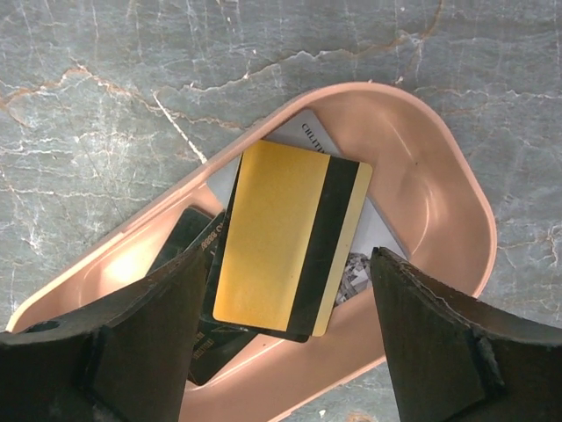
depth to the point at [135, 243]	17.8 cm.
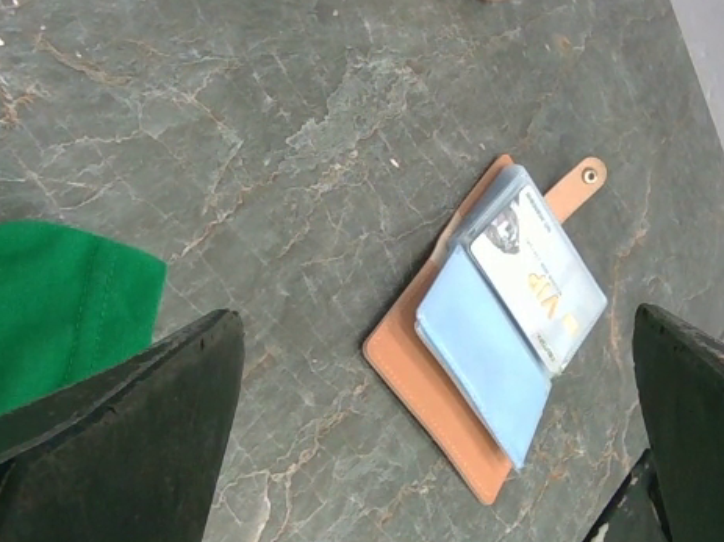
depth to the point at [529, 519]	33.4 cm.
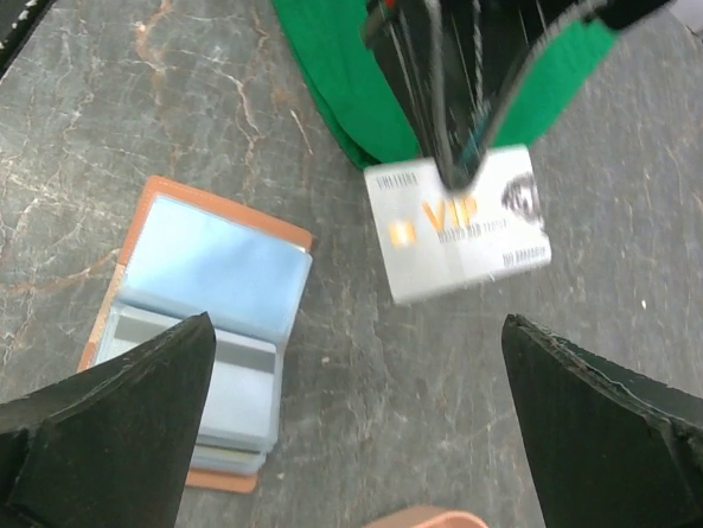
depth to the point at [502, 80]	22.2 cm.
